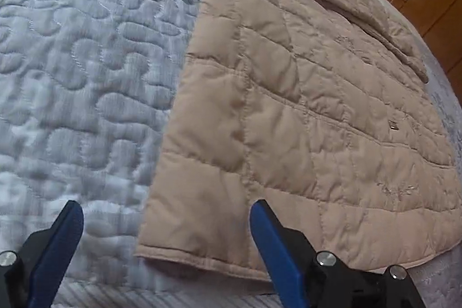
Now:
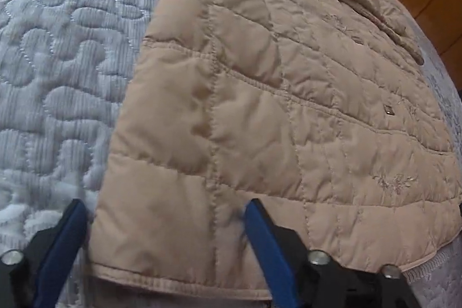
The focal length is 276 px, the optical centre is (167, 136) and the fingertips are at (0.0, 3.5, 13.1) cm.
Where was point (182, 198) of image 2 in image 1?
[224, 191]
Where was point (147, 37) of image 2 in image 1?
[189, 54]
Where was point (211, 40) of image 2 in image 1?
[242, 59]
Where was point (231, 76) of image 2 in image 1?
[259, 92]
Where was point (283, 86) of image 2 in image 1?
[301, 101]
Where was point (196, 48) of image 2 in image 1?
[231, 66]
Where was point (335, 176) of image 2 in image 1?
[344, 181]
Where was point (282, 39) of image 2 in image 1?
[300, 60]
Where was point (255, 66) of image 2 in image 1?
[278, 84]
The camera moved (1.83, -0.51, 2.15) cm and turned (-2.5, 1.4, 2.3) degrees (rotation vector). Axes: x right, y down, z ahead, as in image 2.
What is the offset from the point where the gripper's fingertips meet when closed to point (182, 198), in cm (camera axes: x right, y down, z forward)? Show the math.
Same point in image 1: (224, 191)
Lens distortion: small
With the camera's turn undone = (224, 191) rotated by (2.5, -1.4, -2.3) degrees = (218, 176)
Disparity in x = 218 - 182 = 36 px
Pixels from centre = 218 - 167 = 51 px
Depth = (focal length * move right - pixels from centre * move ahead) / disparity = (276 * 1.83 - 51 * 2.15) / 36 = (505.08 - 109.65) / 36 = 395.43 / 36 = 11.0 cm
Right of the camera = (x - centre x) * depth / focal length = (182 - 167) * 11.0 / 276 = 0.6 cm
Down from the camera = (y - centre y) * depth / focal length = (198 - 136) * 11.0 / 276 = 2.5 cm
From the fingertips = (right, down, depth) - fingertips = (0.6, 2.5, 11.0) - (0.0, 3.5, 13.1) = (0.6, -1.0, -2.1) cm
Would the fingertips close on that exact spot? maybe
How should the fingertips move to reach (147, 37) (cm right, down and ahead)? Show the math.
Same point in image 1: (189, 54)
Lens distortion: small
With the camera's turn undone = (189, 54) rotated by (2.5, -1.4, -2.3) degrees = (179, 40)
Disparity in x = 179 - 147 = 32 px
Pixels from centre = 179 - 167 = 12 px
Depth = (focal length * move right - pixels from centre * move ahead) / disparity = (276 * 1.83 - 12 * 2.15) / 32 = (505.08 - 25.8) / 32 = 479.28 / 32 = 15.0 cm
Right of the camera: about -1.1 cm
Down from the camera: about -5.7 cm
From the fingertips = (right, down, depth) - fingertips = (-1.1, -5.7, 15.0) - (0.0, 3.5, 13.1) = (-1.1, -9.2, 1.9) cm
Would the fingertips close on that exact spot? no
